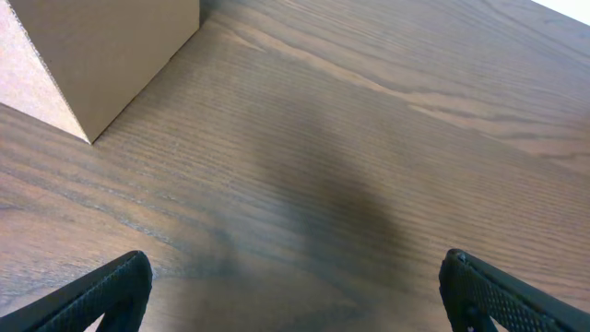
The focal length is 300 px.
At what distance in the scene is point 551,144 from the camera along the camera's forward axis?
306 millimetres

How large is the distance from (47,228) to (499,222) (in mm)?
305

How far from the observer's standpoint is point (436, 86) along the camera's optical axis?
0.988 ft

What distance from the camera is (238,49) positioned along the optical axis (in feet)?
0.829

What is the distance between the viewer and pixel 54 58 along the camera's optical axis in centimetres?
13.5

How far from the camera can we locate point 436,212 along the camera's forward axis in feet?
0.739

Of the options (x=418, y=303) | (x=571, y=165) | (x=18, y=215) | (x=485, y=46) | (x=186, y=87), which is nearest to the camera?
(x=18, y=215)

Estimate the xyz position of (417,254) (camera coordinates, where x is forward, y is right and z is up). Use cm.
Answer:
(20.4, 8.5, -6.2)

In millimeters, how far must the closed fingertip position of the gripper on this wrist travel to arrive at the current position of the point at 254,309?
82

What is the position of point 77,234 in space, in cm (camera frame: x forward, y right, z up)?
(15.6, -11.3, -3.7)

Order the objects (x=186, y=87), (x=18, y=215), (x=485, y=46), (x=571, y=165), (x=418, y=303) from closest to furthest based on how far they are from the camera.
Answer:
(x=18, y=215)
(x=418, y=303)
(x=186, y=87)
(x=571, y=165)
(x=485, y=46)

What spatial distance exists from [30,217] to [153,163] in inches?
2.57

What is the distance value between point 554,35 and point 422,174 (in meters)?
0.399

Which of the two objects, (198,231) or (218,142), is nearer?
(198,231)

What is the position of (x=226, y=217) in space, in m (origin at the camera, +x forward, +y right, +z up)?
(0.182, -0.040, -0.032)

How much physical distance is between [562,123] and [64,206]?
18.25 inches

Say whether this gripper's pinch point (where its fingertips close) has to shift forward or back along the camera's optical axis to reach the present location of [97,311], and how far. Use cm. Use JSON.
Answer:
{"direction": "back", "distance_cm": 2.0}

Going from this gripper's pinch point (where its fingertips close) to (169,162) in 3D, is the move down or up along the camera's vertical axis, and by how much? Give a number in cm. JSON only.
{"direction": "up", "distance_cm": 3.6}

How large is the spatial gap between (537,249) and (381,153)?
14.4 centimetres

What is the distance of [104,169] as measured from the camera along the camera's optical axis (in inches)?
6.93

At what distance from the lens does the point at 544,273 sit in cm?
22.4

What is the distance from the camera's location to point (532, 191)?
264 mm

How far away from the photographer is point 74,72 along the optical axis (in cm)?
14.9

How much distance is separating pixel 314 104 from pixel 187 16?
11.8 cm

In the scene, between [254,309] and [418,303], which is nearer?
[254,309]

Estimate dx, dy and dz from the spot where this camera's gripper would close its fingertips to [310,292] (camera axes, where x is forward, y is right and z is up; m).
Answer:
(0.079, 0.011, -0.040)

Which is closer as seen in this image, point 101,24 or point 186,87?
point 101,24
